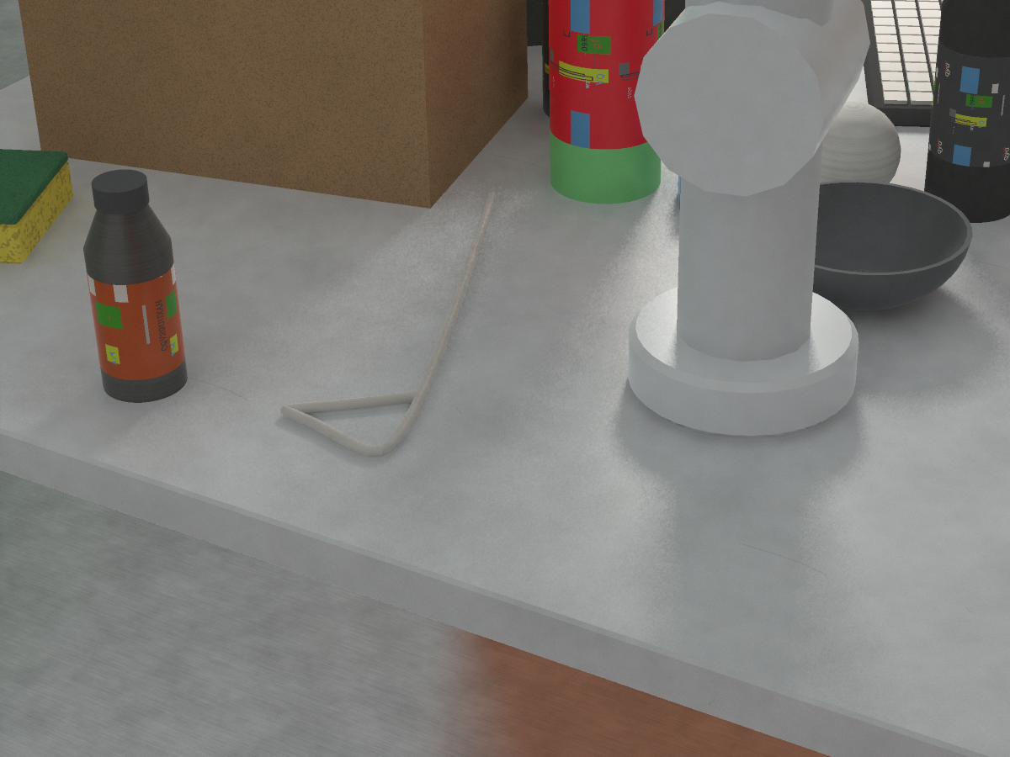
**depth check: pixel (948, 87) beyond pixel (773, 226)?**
Yes.

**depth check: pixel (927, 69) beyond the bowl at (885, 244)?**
Yes.

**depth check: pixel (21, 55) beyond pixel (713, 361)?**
Yes.

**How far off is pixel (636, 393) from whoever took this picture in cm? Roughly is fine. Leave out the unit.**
112

